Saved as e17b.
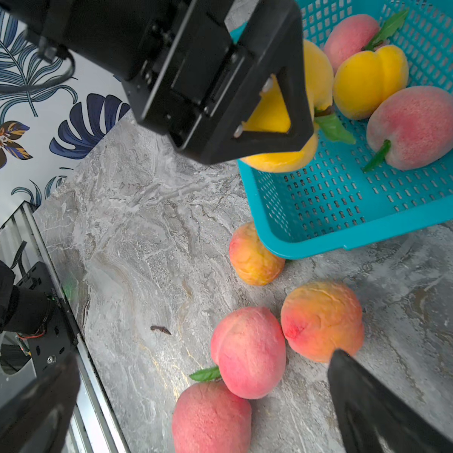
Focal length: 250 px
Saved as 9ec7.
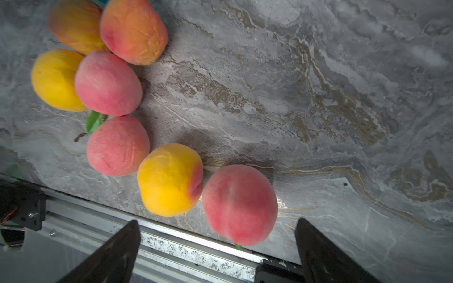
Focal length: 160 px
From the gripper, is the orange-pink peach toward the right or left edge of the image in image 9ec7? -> Left
